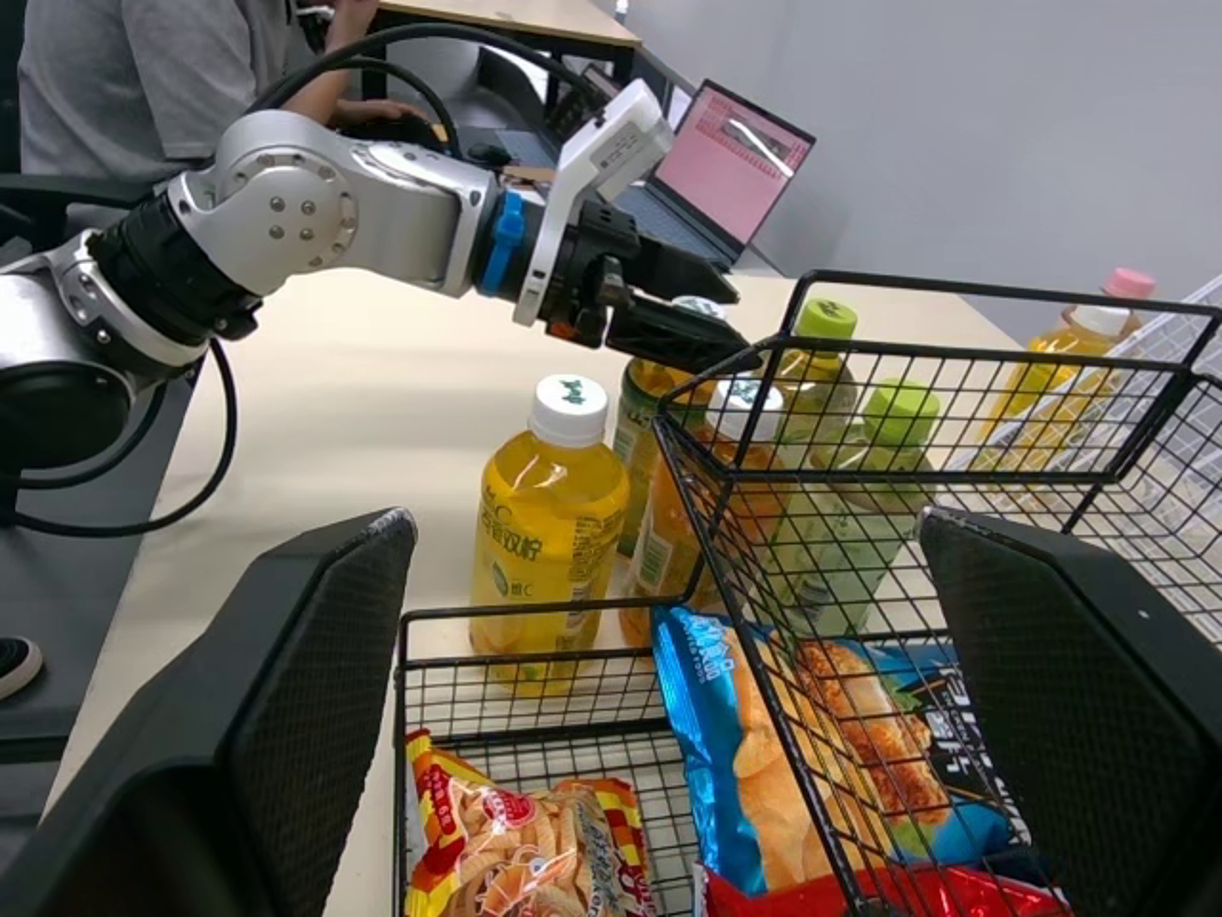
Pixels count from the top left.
In image coordinates, is the lime-green screw cap at column 902, row 409 located right or left of the yellow bottle?

right

Suppose the fingers open to 20 millimeters. Is the lime-green screw cap at column 902, row 409 too wide to slip between them? Return a boolean.

true

Does the width of the white cap at column 569, row 402 fall short of 50 millimeters? Return a boolean.

true

